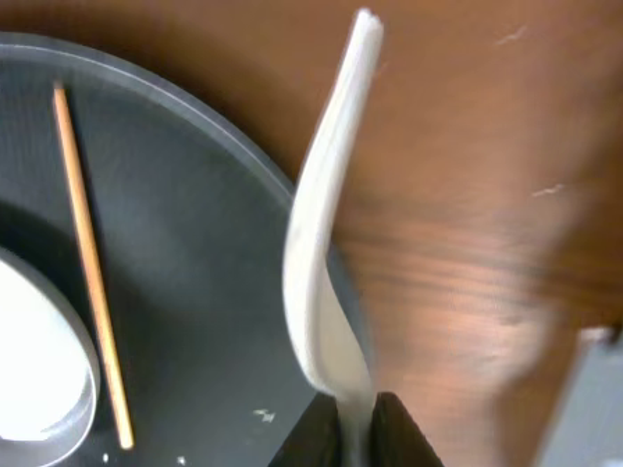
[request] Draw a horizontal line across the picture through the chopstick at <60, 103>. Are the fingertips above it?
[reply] No
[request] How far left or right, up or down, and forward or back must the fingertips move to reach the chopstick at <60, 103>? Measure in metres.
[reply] Left 0.157 metres, up 0.043 metres and forward 0.174 metres
